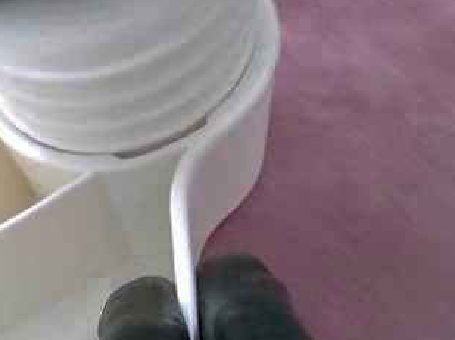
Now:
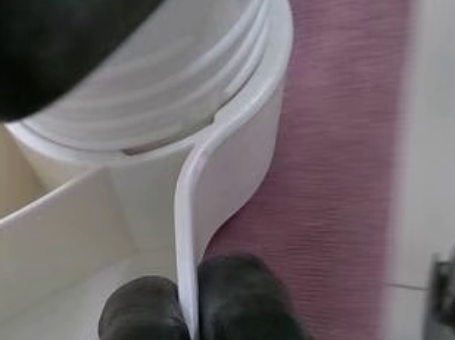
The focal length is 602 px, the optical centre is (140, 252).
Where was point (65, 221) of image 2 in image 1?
moved
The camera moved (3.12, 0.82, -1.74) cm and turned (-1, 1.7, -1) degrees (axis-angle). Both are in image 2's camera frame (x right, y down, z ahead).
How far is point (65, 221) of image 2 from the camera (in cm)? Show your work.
Same point in image 1: it moved, so can't triangulate
Estimated depth ~ 13.6 cm
